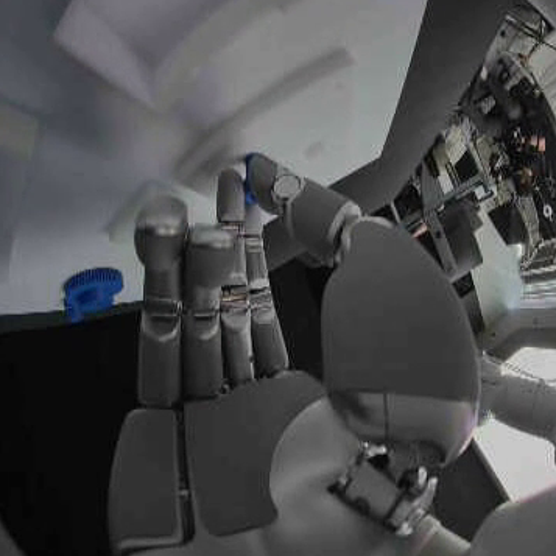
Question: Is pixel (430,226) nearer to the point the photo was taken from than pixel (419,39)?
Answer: no

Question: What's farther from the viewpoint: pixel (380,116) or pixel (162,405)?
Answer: pixel (380,116)

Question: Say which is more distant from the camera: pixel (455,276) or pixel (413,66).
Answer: pixel (455,276)

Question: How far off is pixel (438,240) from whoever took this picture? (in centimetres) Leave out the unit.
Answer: 97.2

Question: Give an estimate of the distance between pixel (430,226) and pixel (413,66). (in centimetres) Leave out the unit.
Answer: 117.9

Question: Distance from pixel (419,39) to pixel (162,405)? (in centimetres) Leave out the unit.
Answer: 21.5

